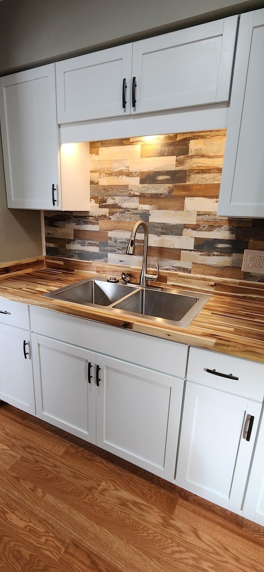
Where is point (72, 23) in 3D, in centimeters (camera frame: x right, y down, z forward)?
(-29, -129, 144)

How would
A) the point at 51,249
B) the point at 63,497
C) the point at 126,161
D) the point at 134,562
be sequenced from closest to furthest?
the point at 134,562 < the point at 63,497 < the point at 126,161 < the point at 51,249

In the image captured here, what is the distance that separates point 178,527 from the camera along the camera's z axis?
1.34m

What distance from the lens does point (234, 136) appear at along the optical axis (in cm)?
124

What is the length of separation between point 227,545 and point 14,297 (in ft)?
5.24

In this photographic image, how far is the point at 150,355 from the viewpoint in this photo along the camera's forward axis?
51.4 inches

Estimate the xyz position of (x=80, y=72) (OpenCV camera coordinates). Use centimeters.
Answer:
(-26, -109, 150)

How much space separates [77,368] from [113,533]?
771mm

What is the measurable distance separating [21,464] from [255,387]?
4.54 feet

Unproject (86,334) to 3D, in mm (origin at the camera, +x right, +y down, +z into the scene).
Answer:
(-234, 250, 1462)

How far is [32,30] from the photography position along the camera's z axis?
1552 mm

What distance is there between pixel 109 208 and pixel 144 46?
0.88 meters

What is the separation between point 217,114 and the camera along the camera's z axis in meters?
1.26

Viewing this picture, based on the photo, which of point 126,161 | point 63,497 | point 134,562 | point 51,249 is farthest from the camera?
point 51,249

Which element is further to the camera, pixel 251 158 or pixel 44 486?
pixel 44 486

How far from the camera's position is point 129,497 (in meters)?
1.47

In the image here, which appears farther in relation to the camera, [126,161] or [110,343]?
[126,161]

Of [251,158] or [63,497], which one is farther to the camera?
[63,497]

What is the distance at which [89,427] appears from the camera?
1.62m

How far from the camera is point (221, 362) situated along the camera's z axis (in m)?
1.16

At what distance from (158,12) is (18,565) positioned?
2383mm

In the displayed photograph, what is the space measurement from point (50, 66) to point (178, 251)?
4.04 feet

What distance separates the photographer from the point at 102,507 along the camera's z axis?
1.41 meters
